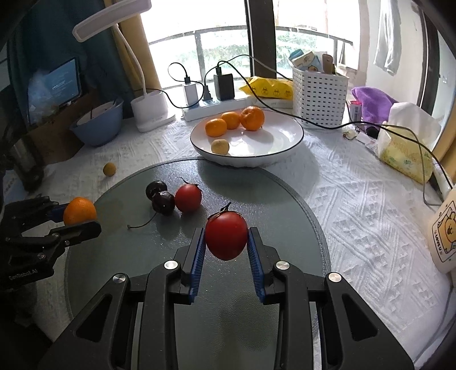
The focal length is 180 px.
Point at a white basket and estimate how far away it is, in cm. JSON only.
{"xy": [319, 94], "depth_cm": 25.1}
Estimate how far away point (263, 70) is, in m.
0.40
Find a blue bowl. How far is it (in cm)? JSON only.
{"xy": [97, 131], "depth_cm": 31.8}
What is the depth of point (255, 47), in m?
0.36
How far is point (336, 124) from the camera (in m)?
0.28
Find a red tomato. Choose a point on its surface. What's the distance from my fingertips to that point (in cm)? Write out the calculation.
Where the fingertips would meet: at (227, 234), depth ≈ 12.9 cm
Red tomato: at (187, 198), depth ≈ 17.6 cm
Forward = object depth − fingertip depth = 17.6 − 12.9 = 4.7 cm
Right of the fingertips ≈ -4.0 cm
Down from the fingertips ≈ -2.4 cm
Total distance = √(forward² + right² + down²) = √(4.7² + (-4.0)² + (-2.4)²) = 6.6 cm
